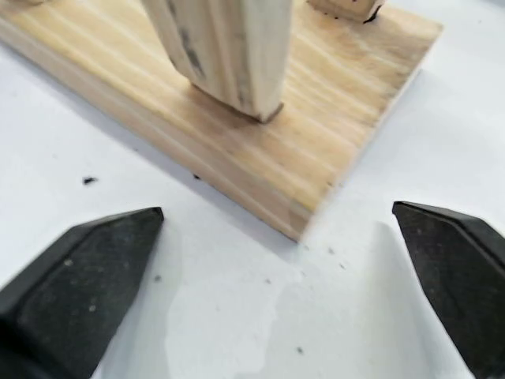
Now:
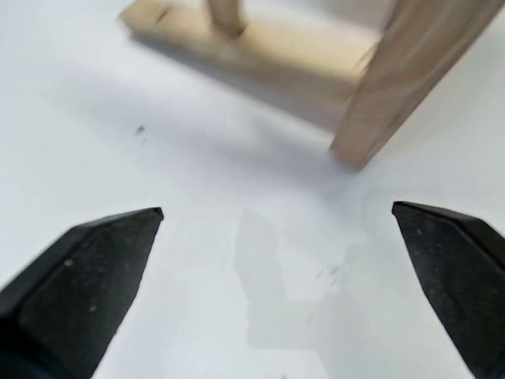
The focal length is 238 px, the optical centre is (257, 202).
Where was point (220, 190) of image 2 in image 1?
[177, 209]
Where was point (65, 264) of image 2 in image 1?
on the gripper
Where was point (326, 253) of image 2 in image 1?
[350, 298]
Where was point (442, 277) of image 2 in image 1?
on the gripper
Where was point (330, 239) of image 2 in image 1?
[352, 274]
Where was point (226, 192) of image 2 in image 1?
[186, 211]
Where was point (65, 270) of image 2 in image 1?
on the gripper
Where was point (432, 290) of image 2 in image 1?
on the gripper
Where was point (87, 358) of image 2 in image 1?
on the gripper
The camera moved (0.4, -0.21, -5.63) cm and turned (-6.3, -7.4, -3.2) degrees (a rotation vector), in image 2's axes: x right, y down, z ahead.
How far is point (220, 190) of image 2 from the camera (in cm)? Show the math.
In image 1: (177, 209)
Lens distortion: small
With the camera's turn undone = (177, 209) rotated by (6.3, 7.4, 3.2) degrees = (210, 179)
Disparity in y = 179 - 190 = -11 px
Pixels from centre = 179 - 202 = -23 px
Depth = (focal length × move down - pixels from centre × move ahead) / disparity = (238 × (-0.21) - (-23) × (-5.63)) / (-11) = (-49.98 - 129.49) / (-11) = -179.47 / (-11) = 16.3 cm
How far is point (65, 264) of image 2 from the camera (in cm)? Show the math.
In image 1: it moves with the camera, so can't triangulate
Depth by eye ≈ 5.6 cm
